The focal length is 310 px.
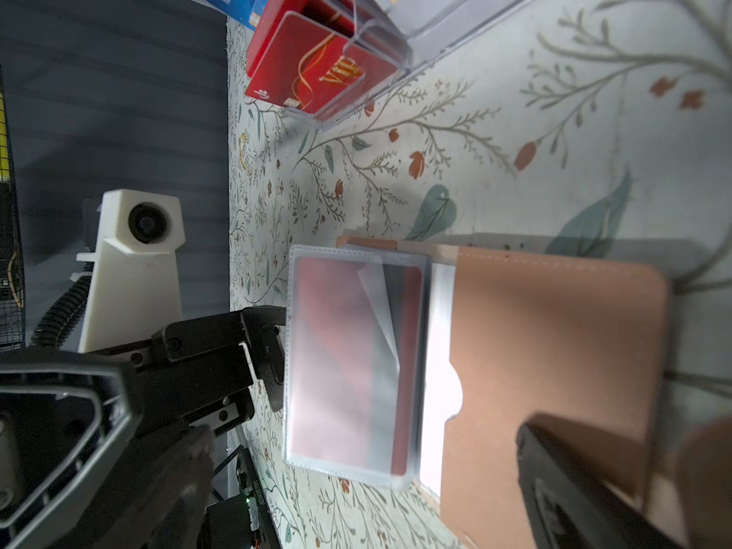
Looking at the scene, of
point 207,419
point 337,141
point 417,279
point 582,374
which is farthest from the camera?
point 337,141

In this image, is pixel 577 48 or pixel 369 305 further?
pixel 369 305

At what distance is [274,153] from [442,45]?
9.82 inches

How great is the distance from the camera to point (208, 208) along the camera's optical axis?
622 millimetres

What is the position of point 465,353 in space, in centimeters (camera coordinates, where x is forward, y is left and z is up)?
(11.0, -3.5, -2.6)

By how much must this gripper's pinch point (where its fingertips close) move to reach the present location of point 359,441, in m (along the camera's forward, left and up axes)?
(0.037, 0.002, -0.018)

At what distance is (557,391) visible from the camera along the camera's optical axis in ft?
0.277

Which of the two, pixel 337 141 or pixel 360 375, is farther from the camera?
pixel 337 141

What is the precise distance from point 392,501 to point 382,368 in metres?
0.088

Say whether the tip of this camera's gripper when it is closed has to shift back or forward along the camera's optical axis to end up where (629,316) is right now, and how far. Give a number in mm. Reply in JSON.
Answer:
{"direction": "back", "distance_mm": 24}

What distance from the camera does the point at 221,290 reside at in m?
0.657

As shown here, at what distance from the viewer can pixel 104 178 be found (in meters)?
0.533

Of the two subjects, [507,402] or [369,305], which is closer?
[507,402]

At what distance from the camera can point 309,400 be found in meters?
0.139

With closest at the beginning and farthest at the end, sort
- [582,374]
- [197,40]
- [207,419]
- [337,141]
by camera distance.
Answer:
[582,374]
[207,419]
[337,141]
[197,40]

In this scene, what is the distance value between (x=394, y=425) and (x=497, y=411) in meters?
0.045

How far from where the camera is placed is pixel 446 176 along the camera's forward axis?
125 millimetres

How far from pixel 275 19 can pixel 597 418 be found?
0.574ft

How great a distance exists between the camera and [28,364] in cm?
10.0

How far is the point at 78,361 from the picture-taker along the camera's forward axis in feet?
0.311

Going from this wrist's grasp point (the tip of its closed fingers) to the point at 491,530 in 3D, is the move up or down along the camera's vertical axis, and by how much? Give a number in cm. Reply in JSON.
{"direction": "down", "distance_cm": 3.4}

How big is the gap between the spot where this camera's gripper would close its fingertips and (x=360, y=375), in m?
0.036

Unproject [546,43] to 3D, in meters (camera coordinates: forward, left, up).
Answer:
(0.090, -0.054, 0.064)

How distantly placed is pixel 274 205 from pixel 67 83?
1.520 feet

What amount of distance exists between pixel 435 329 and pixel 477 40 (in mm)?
101

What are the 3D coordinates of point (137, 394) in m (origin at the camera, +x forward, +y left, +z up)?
(0.088, 0.065, -0.032)

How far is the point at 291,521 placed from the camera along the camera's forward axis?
32.1 cm
